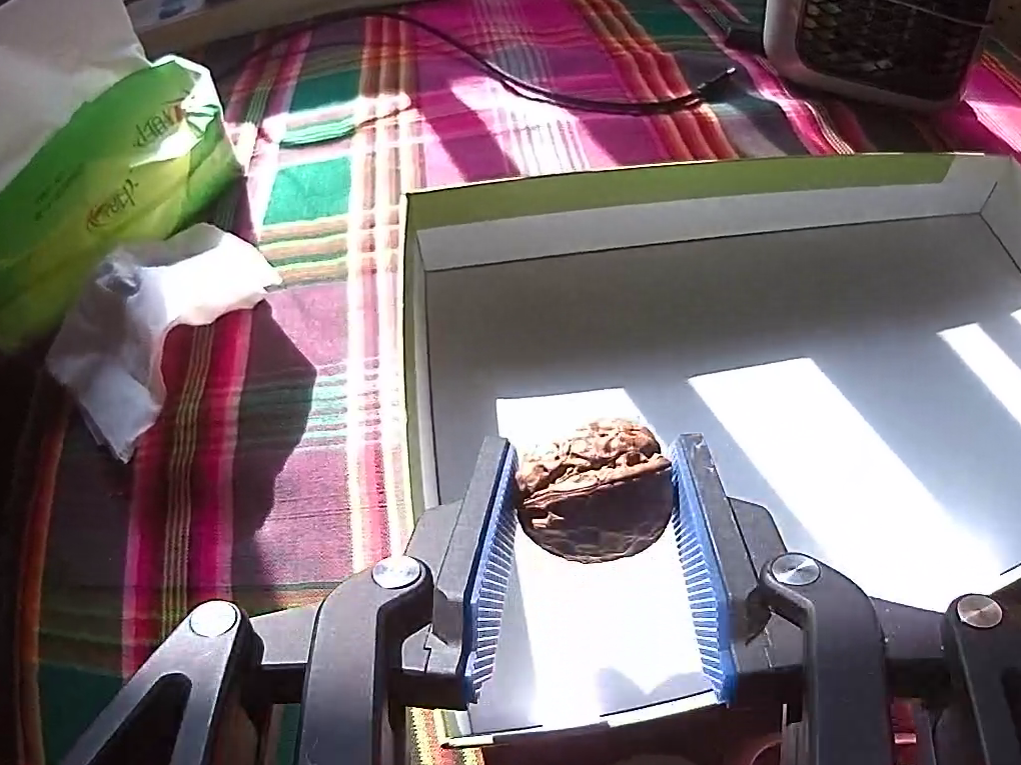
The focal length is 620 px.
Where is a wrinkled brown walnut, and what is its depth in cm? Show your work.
Position in the image: (594, 498)
Opposite edges: (524, 528), (668, 462)
Span in pixels = √((668 − 524)² + (528 − 462)²) = 158 px
Real span ≈ 2.8 cm
Depth = focal length × real span ÷ span in pixels = 620 × 2.8 ÷ 158 = 11.0 cm
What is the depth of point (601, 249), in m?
0.206
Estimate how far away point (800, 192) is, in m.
0.206
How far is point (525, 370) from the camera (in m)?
0.177
